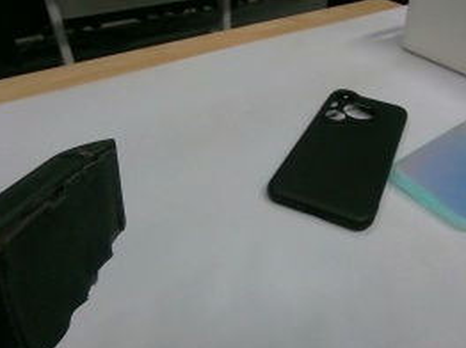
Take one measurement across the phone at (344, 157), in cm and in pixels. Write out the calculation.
True size: about 7.3 cm
Endpoints: (298, 142), (387, 172)
Apparent size = sqrt((387 - 298)^2 + (172 - 142)^2) = 94 px
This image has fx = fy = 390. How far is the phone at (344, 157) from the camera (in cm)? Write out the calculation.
Depth = focal length * true size / apparent size = 390 * 7.3 / 94 = 30.3 cm
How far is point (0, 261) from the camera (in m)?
0.054
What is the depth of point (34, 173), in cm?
7.2
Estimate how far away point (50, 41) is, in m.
1.763
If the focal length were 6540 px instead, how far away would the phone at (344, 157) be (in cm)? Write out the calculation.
Depth = focal length * true size / apparent size = 6540 * 7.3 / 94 = 507.9 cm
